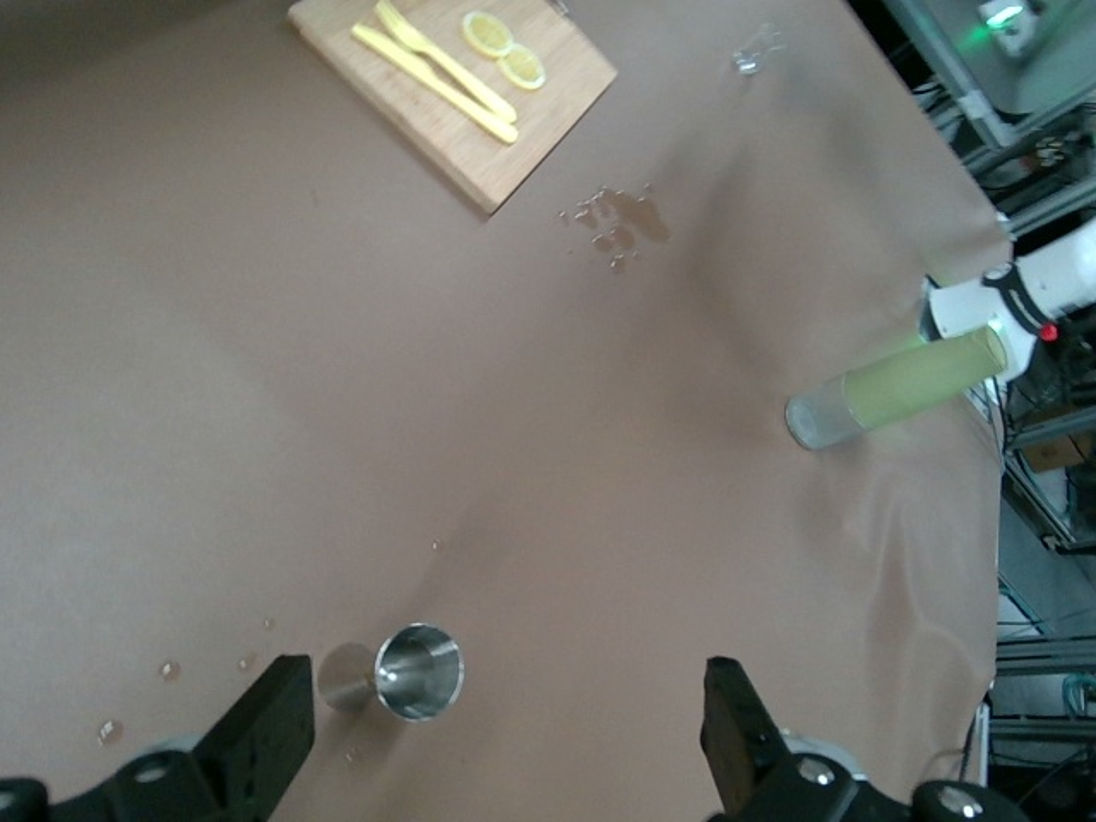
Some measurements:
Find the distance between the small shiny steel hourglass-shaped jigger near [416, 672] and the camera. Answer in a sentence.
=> The small shiny steel hourglass-shaped jigger near [416, 672] has a depth from the camera of 43.5 cm.
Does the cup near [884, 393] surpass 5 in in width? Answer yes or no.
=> No
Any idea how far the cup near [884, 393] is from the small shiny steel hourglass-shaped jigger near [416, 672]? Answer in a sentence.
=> Measured in 3D, the distance from the cup near [884, 393] to the small shiny steel hourglass-shaped jigger near [416, 672] is 55.7 cm.
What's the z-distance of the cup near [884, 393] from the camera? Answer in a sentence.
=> From where the picture was taken, the cup near [884, 393] is about 70.8 cm away.
